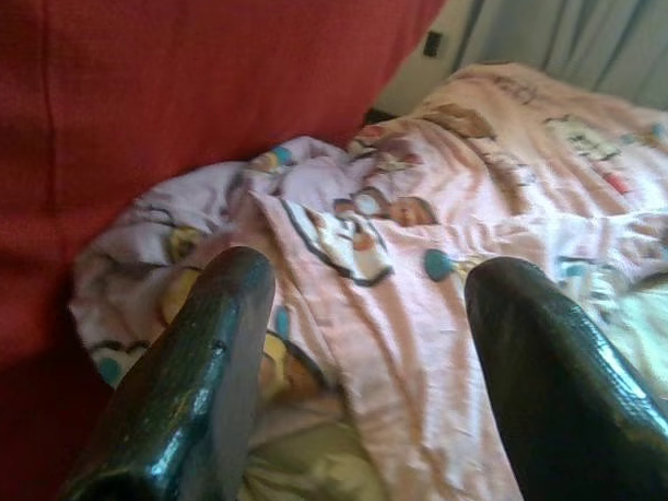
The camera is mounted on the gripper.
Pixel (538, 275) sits 8.6cm from the camera.
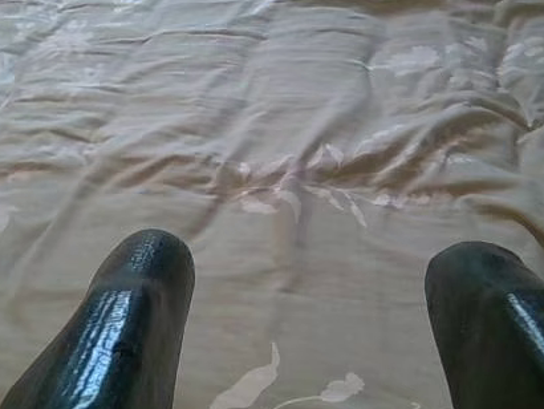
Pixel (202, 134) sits 53.1cm from the camera.
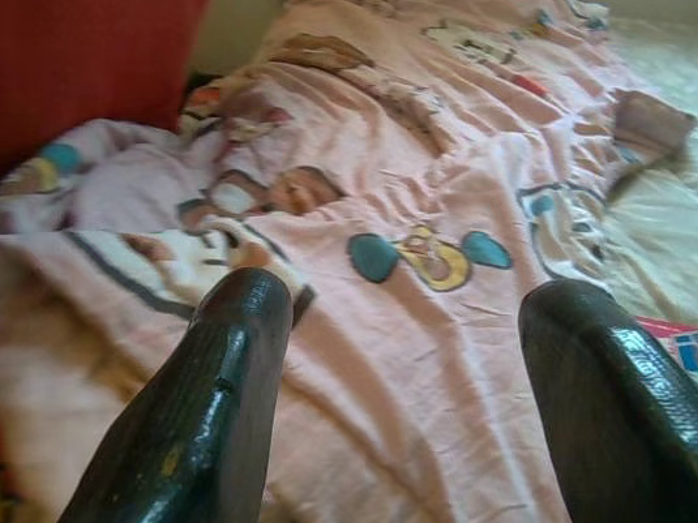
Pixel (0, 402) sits 24.2cm from the camera.
